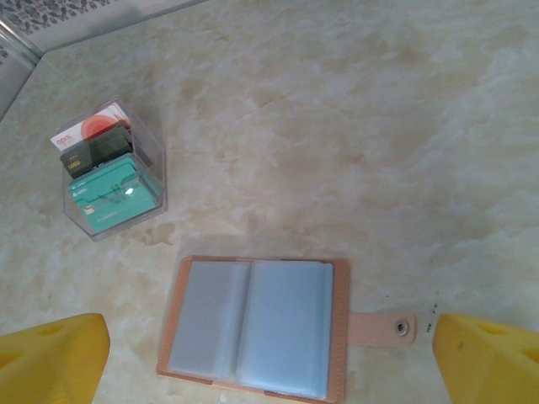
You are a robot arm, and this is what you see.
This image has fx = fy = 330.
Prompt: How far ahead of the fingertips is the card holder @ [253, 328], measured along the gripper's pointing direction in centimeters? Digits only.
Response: 12.5

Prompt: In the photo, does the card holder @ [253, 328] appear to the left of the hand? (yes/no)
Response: Yes.

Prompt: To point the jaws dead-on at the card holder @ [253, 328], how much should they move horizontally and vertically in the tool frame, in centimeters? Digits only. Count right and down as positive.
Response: (-1.3, 12.9)

